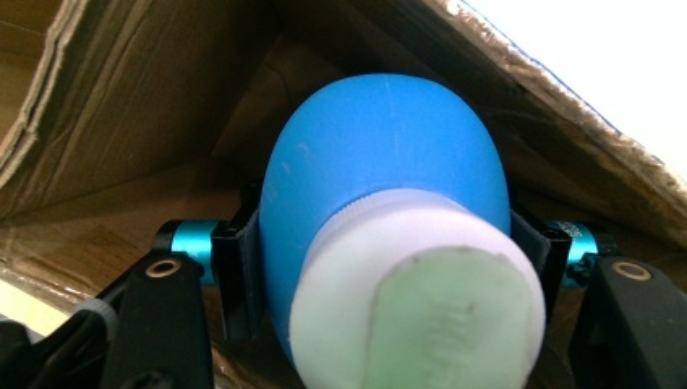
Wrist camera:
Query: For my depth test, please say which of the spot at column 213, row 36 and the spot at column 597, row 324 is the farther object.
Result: the spot at column 213, row 36
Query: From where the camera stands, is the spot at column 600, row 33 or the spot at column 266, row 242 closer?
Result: the spot at column 266, row 242
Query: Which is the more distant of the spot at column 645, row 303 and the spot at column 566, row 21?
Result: the spot at column 566, row 21
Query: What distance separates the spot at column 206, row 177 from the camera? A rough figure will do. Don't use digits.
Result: twenty centimetres
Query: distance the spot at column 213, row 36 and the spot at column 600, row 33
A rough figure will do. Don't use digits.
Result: twenty-three centimetres
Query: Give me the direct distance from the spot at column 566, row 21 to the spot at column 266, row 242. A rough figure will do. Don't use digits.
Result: twenty-four centimetres
